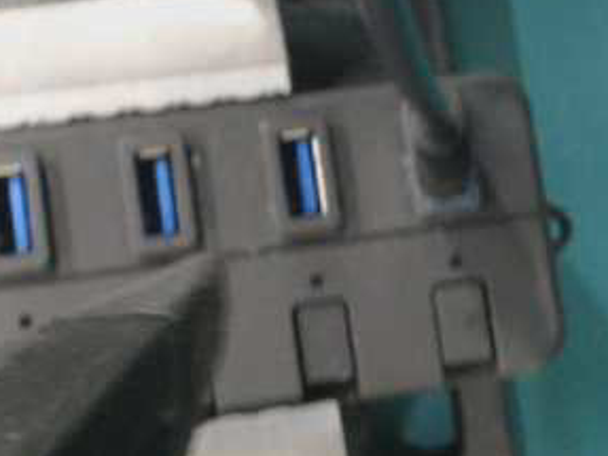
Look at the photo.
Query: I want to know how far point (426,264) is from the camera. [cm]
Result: 20.1 cm
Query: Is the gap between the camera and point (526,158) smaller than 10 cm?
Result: no
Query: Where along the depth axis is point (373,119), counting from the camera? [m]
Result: 0.204 m
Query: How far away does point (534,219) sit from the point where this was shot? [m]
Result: 0.202 m
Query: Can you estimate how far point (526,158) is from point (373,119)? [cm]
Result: 2.3 cm
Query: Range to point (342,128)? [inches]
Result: 8.0 in
